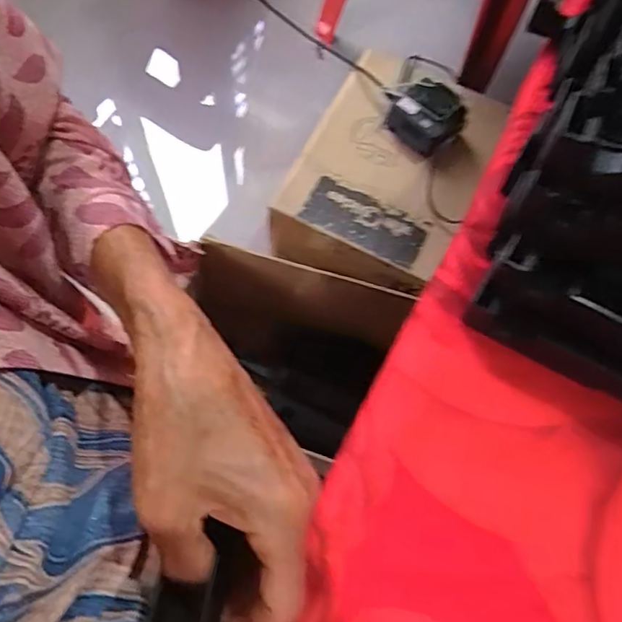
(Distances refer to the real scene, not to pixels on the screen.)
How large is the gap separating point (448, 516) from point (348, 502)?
5.0cm

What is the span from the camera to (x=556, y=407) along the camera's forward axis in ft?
1.047

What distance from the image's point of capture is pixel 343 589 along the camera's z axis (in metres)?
0.273

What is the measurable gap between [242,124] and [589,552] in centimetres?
160.4

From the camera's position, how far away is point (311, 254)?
0.751 meters

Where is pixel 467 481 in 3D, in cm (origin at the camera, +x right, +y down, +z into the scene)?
(8.0, 8.8, 30.2)

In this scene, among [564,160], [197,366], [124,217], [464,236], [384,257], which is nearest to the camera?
[197,366]

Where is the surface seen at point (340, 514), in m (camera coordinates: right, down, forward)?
(0.014, 0.102, 0.291)

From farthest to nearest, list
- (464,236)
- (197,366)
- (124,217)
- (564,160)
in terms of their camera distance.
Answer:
(464,236), (124,217), (564,160), (197,366)

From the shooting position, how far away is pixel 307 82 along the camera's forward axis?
1012mm

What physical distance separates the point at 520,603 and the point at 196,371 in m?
0.193

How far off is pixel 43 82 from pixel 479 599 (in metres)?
0.319

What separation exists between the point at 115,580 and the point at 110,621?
0.056 ft

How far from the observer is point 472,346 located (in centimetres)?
33.4

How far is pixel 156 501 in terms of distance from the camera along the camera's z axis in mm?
219

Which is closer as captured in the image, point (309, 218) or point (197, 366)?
point (197, 366)

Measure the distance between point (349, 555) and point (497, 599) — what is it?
0.238ft

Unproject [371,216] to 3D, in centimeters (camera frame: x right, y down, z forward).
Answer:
(7.7, -12.3, 73.7)

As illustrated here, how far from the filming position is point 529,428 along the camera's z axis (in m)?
0.314

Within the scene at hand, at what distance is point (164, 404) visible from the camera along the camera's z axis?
0.729ft

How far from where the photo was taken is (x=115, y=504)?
0.258m

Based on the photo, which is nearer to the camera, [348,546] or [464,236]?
[348,546]

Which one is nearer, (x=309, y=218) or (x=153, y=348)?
(x=153, y=348)
